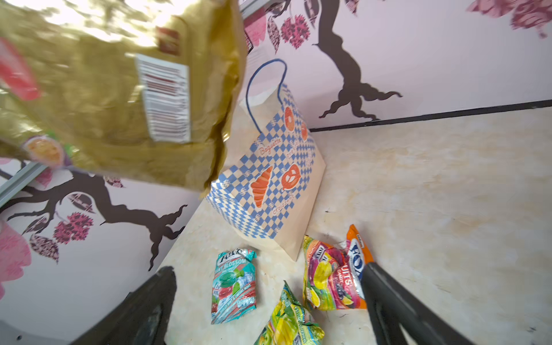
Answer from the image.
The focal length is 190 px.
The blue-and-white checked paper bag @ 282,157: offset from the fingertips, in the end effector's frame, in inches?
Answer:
Measured from the fingertips in the gripper frame, the blue-and-white checked paper bag @ 282,157 lies 1.2 inches right, 2.5 inches down and 10.4 inches forward.
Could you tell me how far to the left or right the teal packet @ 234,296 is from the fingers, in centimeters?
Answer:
The lateral shift required before the jaws line up with the teal packet @ 234,296 is 7.1 centimeters left.
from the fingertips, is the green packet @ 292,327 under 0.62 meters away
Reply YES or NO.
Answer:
YES
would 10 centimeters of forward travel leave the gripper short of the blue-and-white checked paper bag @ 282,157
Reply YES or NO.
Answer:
YES
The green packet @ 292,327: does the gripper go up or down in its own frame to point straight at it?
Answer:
For pointing at the green packet @ 292,327, the required vertical shift in gripper coordinates is down.
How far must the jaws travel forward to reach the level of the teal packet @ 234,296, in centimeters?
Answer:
In the pointing direction, the distance still to close between the jaws and the teal packet @ 234,296 is 19.9 centimeters.
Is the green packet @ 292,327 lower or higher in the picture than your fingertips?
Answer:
The green packet @ 292,327 is lower in the picture.
